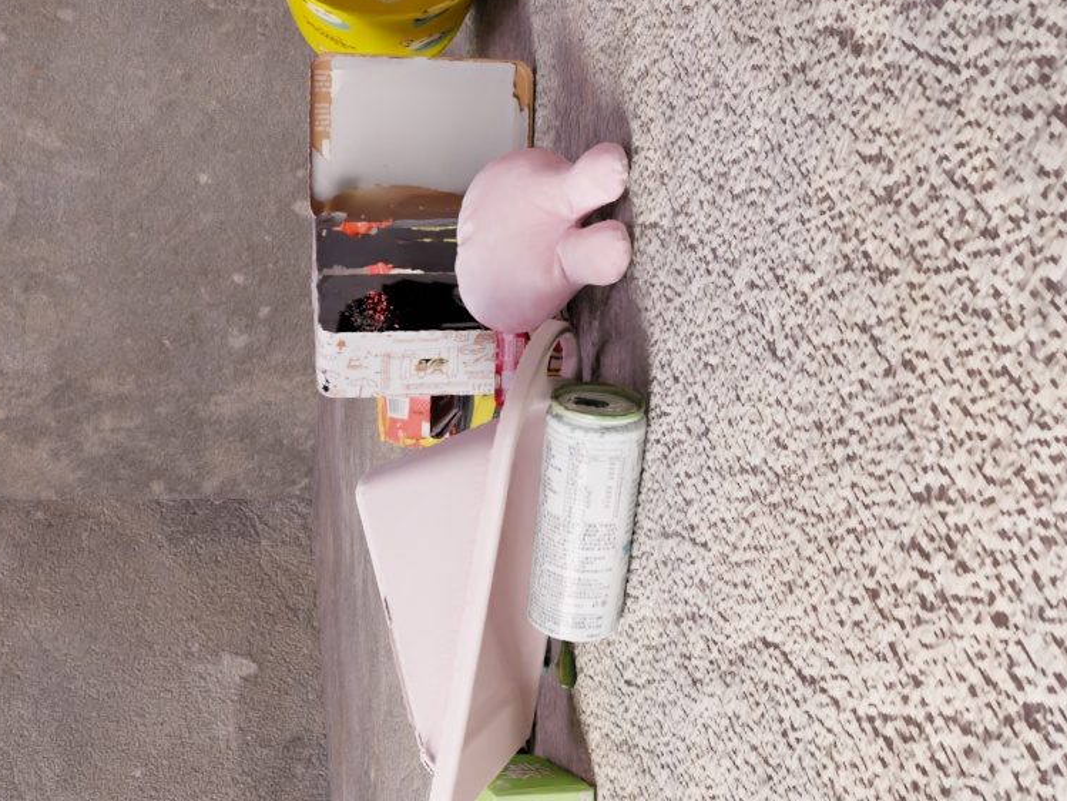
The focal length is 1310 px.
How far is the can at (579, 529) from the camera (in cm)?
76.8
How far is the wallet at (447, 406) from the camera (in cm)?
114.1
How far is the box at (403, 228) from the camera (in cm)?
101.6
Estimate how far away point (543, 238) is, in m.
0.807
